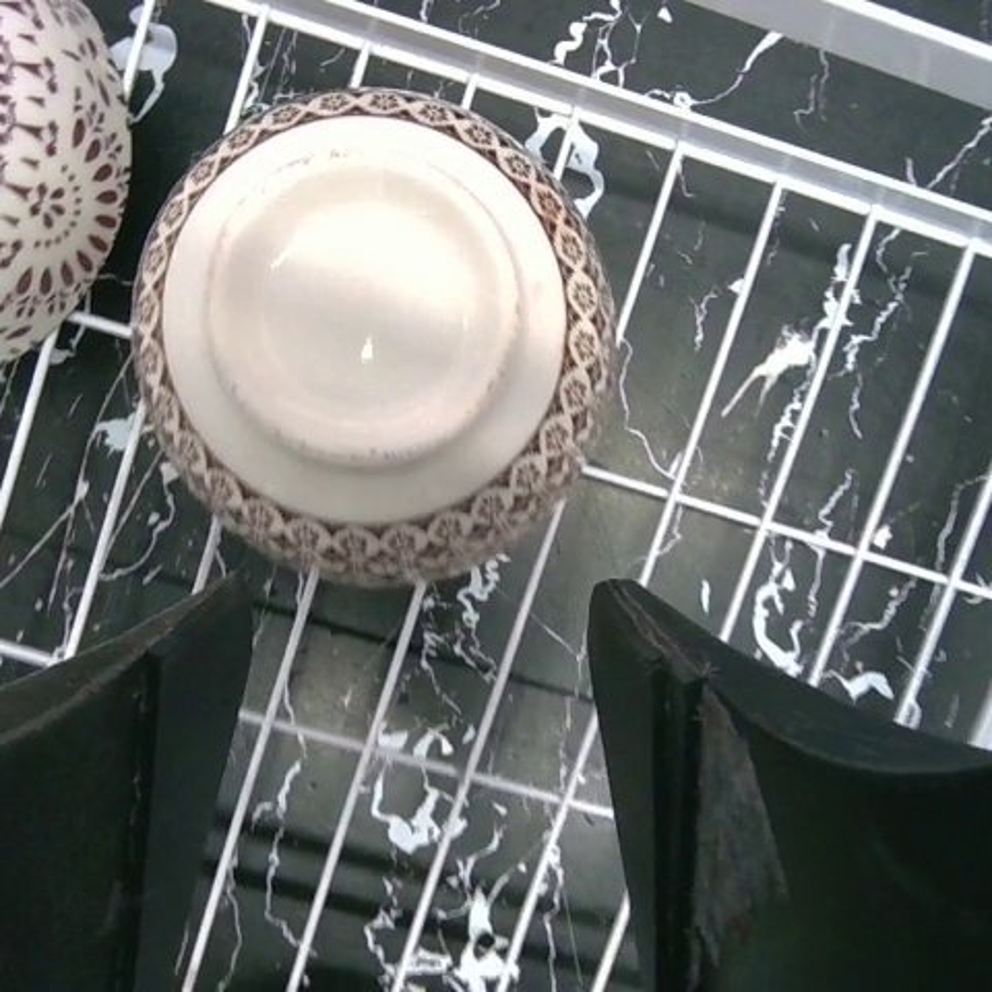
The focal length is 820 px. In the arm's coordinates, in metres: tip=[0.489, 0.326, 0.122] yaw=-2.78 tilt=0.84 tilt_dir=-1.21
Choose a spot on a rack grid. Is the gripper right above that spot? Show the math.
Rack grid: at (575, 102)
Going straight down, the gripper lands at: (422, 582)
Offset right in the picture ≈ 0.035 m
Offset up in the picture ≈ 0.111 m
Picture right, in the arm's axes = (cos(yaw), sin(yaw)) = (cos(-2.78), sin(-2.78)) = (-0.935, -0.354)
Picture up, in the arm's axes = (-sin(yaw), cos(yaw)) = (0.354, -0.935)
Move = offset right × picture right + offset up × picture up = 0.035 × (-0.935, -0.354) + 0.111 × (0.354, -0.935) = (0.007, -0.116) m
New position = tip + move = (0.489, 0.326) + (0.007, -0.116) = (0.496, 0.210) m
Length of the move = √(0.007² + (-0.116)²) = 0.116 m
Lined up (within 0.02 m)? 0.116 ≥ 0.02, so no
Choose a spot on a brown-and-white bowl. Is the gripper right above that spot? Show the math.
Brown-and-white bowl: at (373, 308)
Going straight down, the gripper lands at: (422, 582)
Offset right in the picture ≈ -0.008 m
Offset up in the picture ≈ 0.050 m
Picture right, in the arm's axes = (cos(yaw), sin(yaw)) = (cos(-2.78), sin(-2.78)) = (-0.935, -0.354)
Picture up, in the arm's axes = (-sin(yaw), cos(yaw)) = (0.354, -0.935)
Move = offset right × picture right + offset up × picture up = -0.008 × (-0.935, -0.354) + 0.050 × (0.354, -0.935) = (0.025, -0.044) m
New position = tip + move = (0.489, 0.326) + (0.025, -0.044) = (0.514, 0.282) m
Length of the move = √(0.025² + (-0.044)²) = 0.051 m
Lined up (within 0.02 m)? 0.051 ≥ 0.02, so no
